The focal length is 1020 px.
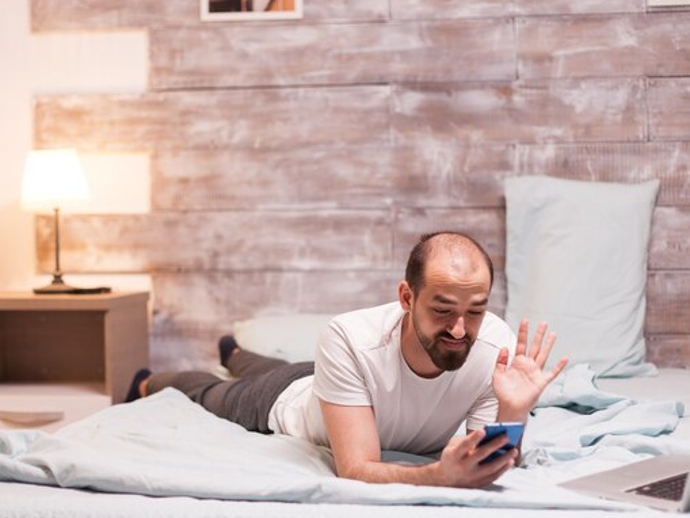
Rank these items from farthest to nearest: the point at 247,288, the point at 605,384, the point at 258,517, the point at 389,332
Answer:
the point at 247,288 → the point at 605,384 → the point at 389,332 → the point at 258,517

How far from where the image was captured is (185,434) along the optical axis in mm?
2076

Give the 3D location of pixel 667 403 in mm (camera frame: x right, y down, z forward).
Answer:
(719, 322, 2241)

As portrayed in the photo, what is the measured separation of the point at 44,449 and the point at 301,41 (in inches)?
73.5

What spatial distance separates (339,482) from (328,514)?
89 mm

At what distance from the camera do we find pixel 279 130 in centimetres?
336

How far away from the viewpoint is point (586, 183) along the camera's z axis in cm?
314

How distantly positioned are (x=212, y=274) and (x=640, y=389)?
145cm

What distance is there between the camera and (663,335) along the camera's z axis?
3.22m

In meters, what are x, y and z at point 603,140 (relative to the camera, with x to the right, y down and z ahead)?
(0.83, -0.38, 3.23)

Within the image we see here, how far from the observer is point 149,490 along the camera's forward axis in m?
1.62

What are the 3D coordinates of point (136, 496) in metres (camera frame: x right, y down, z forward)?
(-0.33, 0.37, 1.60)

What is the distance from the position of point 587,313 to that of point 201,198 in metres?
1.32

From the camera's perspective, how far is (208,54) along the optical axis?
3.39m

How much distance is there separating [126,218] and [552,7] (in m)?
1.56

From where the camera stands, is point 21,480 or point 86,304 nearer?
point 21,480

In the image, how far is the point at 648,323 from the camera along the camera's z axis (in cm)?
322

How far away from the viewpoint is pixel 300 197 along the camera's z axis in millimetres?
3353

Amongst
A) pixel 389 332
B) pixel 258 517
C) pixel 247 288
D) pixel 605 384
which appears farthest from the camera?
pixel 247 288

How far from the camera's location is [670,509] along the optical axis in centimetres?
145

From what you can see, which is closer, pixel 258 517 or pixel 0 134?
pixel 258 517

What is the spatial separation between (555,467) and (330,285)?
1595mm
